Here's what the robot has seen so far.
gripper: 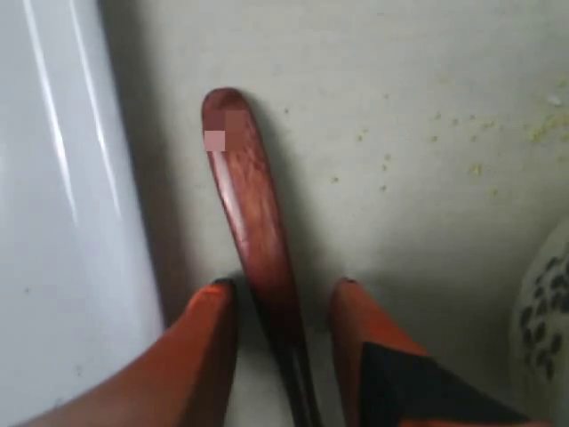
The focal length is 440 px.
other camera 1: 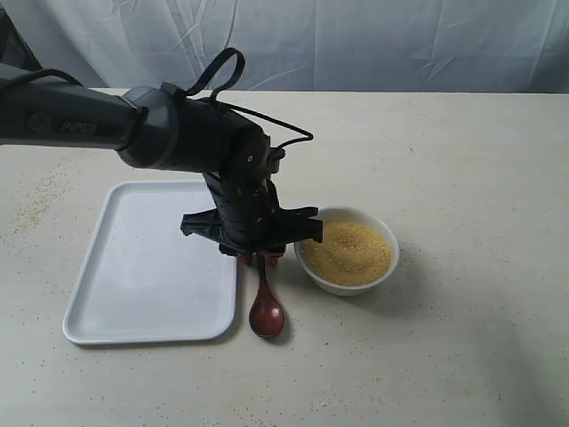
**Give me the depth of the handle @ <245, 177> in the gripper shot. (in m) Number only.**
0.105

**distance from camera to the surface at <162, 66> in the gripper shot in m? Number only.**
0.112

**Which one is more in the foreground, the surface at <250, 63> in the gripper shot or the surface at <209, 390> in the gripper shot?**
surface at <209, 390> in the gripper shot

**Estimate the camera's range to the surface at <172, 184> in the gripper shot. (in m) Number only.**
0.116

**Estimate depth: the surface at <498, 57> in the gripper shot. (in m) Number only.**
0.119

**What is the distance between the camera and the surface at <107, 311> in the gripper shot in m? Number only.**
0.116

